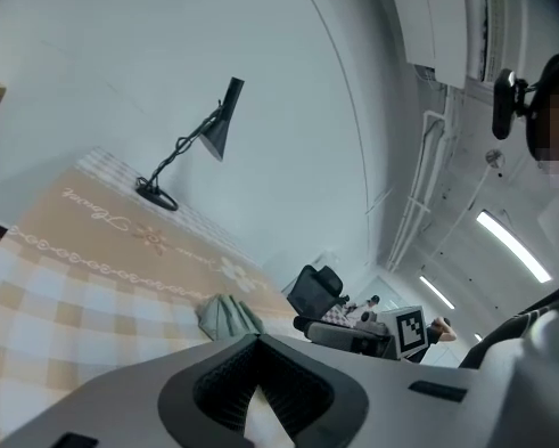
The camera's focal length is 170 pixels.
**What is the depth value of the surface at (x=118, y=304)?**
around 15.5 centimetres

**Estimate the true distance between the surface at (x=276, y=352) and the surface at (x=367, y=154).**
around 180.8 centimetres

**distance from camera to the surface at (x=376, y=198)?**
around 206.4 centimetres

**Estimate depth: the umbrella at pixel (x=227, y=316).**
around 25.4 centimetres

